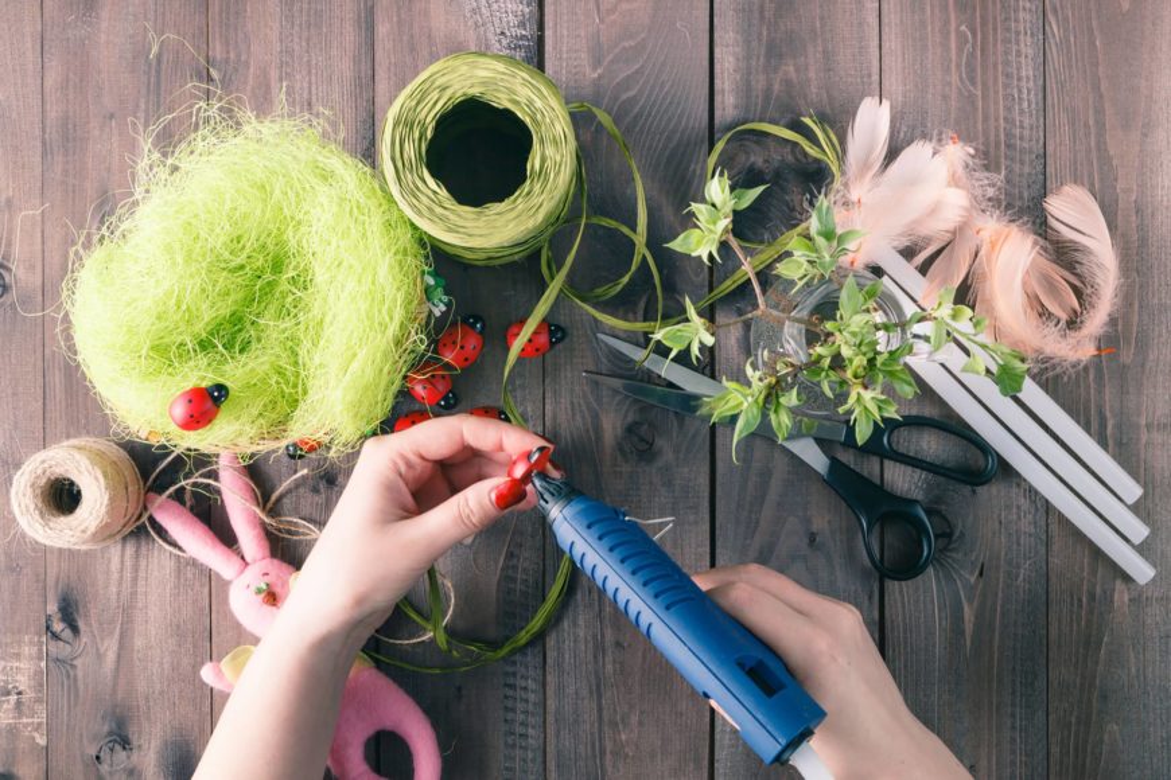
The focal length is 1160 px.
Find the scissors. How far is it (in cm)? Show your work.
Pixel: (828, 467)
Opposite edges: (598, 338), (985, 483)
Apparent size = √((985 - 598)² + (483 - 338)²) = 413 px
Actual size ≈ 22.4 cm
Distance from the camera = focal length · actual size / apparent size = 1160 · 22.4 / 413 = 62.9 cm
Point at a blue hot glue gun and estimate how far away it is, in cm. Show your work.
Pixel: (683, 623)
Opposite edges: (532, 475), (806, 749)
Apparent size = √((806 - 532)² + (749 - 475)²) = 387 px
Actual size ≈ 17.3 cm
Distance from the camera = focal length · actual size / apparent size = 1160 · 17.3 / 387 = 51.9 cm
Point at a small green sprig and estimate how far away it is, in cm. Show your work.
Pixel: (843, 338)
Opposite edges: (684, 233), (1007, 394)
Apparent size = √((1007 - 684)² + (394 - 233)²) = 361 px
Actual size ≈ 15.5 cm
Distance from the camera = focal length · actual size / apparent size = 1160 · 15.5 / 361 = 49.8 cm
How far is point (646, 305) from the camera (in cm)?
64.6
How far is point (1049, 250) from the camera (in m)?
0.64
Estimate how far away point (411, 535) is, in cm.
55.0
